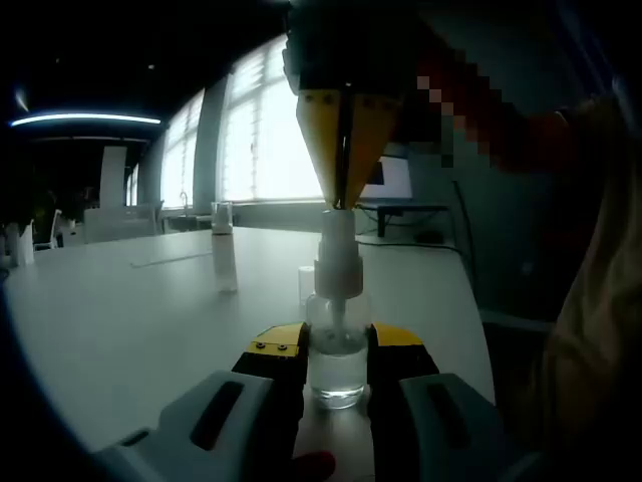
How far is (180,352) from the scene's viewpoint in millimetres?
124

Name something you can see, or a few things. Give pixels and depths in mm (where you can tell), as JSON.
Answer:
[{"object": "windows", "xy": [266, 131]}, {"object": "pump bottle", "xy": [336, 331], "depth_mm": 89}, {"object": "white table", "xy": [120, 331]}]

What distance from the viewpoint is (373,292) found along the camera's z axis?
10.87 inches

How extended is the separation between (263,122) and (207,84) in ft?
6.12

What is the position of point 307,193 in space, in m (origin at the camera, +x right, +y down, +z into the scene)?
(-0.146, -0.301, 1.585)

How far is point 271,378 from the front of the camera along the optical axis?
62mm

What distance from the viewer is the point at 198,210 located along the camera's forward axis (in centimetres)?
237.6

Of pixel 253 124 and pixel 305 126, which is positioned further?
pixel 253 124

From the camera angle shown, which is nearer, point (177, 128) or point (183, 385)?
point (183, 385)

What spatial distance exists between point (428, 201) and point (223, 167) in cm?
207.8

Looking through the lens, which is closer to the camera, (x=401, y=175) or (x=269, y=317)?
(x=269, y=317)

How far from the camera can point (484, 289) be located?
0.94m

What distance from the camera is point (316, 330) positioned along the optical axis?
0.308ft

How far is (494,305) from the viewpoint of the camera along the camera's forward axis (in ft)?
2.93

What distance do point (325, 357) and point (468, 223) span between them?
3.783 ft

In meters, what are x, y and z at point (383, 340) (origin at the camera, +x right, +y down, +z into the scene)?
(0.026, 0.048, 0.085)

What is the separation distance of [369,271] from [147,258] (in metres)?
0.54

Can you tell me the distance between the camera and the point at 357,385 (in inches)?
3.77
